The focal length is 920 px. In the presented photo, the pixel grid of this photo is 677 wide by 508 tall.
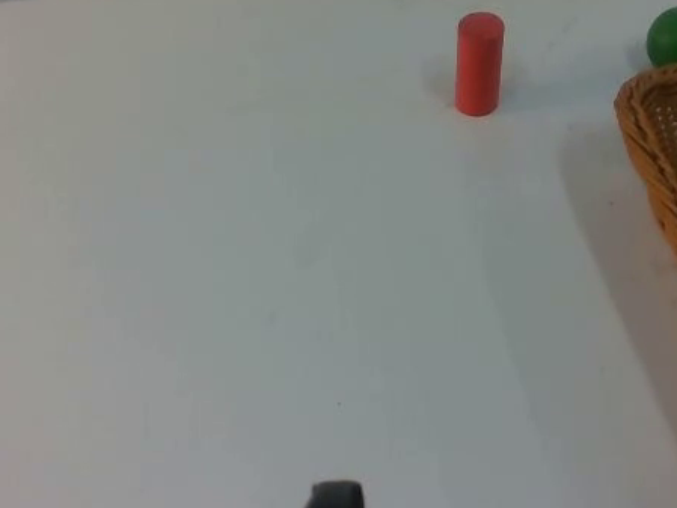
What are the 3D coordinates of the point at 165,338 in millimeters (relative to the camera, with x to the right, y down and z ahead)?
(-96, 47, 520)

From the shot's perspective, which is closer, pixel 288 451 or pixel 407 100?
pixel 288 451

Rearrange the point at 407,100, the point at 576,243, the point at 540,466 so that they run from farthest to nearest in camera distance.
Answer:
1. the point at 407,100
2. the point at 576,243
3. the point at 540,466

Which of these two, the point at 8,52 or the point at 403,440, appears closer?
the point at 403,440

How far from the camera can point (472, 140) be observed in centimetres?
61.7

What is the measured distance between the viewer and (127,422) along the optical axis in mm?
483

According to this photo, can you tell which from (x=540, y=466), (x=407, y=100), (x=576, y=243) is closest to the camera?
(x=540, y=466)

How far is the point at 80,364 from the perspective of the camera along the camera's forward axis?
513 millimetres

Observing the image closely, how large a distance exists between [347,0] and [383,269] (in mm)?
294

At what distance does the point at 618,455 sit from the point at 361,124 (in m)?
0.296

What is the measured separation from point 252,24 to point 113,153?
169mm

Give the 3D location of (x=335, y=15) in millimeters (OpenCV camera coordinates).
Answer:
(-2, -186, 733)

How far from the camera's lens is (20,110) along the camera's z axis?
0.677 meters

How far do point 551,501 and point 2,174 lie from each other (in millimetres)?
414

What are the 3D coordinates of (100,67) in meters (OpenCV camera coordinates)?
(-0.176, -0.139, 0.708)

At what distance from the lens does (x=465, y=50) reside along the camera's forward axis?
60.9 cm

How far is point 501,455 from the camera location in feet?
1.476

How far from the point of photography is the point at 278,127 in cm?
64.3

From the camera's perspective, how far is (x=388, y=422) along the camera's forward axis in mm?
469

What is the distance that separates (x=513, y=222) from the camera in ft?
1.840

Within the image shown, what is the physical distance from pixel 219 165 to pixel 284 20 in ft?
0.563

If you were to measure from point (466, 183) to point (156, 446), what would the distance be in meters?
0.254

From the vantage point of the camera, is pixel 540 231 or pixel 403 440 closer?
pixel 403 440
